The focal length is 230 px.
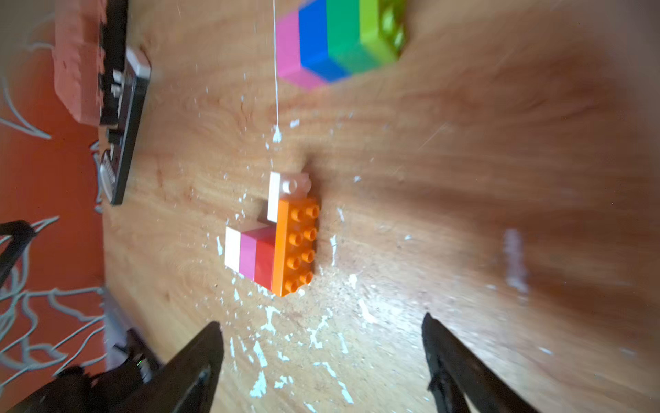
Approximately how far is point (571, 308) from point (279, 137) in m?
0.197

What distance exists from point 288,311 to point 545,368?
0.165 m

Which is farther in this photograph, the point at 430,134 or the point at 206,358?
the point at 430,134

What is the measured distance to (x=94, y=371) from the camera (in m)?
0.604

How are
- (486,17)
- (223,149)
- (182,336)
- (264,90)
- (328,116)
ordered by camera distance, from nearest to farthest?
1. (486,17)
2. (328,116)
3. (264,90)
4. (223,149)
5. (182,336)

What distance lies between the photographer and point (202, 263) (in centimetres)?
28.6

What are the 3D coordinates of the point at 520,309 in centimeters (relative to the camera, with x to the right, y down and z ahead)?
(9.5, 4.8, 11.0)

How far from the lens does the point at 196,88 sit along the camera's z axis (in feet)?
0.884

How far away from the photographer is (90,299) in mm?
579

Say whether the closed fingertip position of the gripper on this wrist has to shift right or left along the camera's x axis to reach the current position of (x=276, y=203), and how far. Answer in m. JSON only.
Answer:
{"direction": "left", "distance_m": 0.033}

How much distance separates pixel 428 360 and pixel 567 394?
6.8 centimetres

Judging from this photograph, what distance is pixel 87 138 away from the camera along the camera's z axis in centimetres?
53.7

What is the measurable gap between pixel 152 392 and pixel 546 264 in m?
0.154

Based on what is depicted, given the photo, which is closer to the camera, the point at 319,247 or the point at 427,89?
the point at 427,89

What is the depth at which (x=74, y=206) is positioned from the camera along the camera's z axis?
0.535 meters

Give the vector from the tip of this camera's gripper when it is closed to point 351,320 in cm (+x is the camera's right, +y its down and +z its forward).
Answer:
(2.0, 2.9, 7.0)

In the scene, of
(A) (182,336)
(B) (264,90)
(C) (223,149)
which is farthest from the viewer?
(A) (182,336)

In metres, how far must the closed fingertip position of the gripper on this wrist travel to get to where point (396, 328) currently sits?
0.073

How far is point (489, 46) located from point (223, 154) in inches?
9.06

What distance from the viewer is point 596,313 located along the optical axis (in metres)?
0.096

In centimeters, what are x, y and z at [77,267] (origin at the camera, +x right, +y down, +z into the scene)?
(-59.0, 14.9, 55.3)

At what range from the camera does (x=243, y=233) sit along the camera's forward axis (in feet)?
0.591

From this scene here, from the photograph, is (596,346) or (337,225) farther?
(337,225)

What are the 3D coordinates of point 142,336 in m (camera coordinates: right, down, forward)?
(-0.342, 0.239, 0.436)

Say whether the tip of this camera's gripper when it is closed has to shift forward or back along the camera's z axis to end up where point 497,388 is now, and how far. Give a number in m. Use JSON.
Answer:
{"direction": "back", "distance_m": 0.034}

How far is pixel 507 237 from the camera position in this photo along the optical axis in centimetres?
11.2

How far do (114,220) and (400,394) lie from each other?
0.607 m
